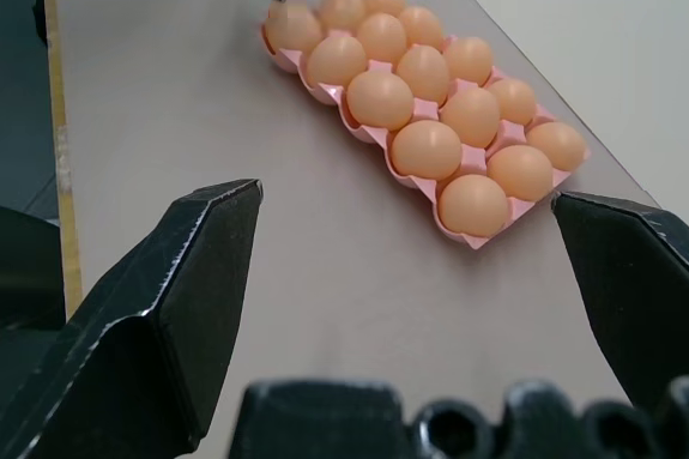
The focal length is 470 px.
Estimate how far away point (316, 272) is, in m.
0.255
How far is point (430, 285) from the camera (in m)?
0.263
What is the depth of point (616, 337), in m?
0.079
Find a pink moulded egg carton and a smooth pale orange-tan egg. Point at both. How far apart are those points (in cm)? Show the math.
Pink moulded egg carton: pixel (291, 60), depth: about 33.4 cm
Smooth pale orange-tan egg: pixel (472, 207), depth: about 26.5 cm
Difference in the image plane: about 15.1 cm
Depth difference = 33.4 - 26.5 = 6.9 cm
Straight-line distance = sqrt(difference in the image plane^2 + depth difference^2) = sqrt(15.1^2 + 6.9^2) = 16.6 cm
